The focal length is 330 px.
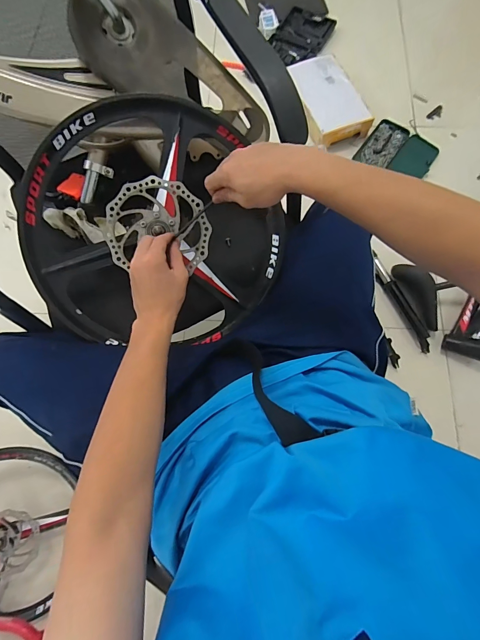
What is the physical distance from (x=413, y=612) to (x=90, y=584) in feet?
0.701

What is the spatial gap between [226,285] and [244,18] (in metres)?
0.398

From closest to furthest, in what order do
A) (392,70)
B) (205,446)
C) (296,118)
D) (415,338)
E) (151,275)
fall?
(205,446), (151,275), (296,118), (415,338), (392,70)

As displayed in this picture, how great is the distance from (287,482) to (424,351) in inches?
34.48

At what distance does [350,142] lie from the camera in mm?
1200

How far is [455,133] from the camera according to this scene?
1219 mm

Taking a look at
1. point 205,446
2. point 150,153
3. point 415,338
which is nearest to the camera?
point 205,446

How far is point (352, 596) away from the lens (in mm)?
208

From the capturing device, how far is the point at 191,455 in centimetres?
37.1

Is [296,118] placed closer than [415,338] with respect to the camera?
Yes

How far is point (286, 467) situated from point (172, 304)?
0.818 ft

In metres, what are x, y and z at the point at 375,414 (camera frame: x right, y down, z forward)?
(0.161, 0.113, 0.392)

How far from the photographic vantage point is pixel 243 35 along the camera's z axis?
1.555ft

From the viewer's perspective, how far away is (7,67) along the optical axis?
1.637ft

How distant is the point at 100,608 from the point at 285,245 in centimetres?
50.5

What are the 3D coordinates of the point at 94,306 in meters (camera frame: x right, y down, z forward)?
(-0.242, -0.022, 0.547)

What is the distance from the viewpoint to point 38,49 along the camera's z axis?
1.951ft

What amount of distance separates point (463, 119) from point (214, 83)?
1.160 metres

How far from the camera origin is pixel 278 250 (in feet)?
1.878

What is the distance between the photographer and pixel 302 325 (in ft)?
1.867

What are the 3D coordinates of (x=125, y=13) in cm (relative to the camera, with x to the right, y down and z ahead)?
(-17.2, -46.2, 49.6)

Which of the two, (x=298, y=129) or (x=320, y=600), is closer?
(x=320, y=600)
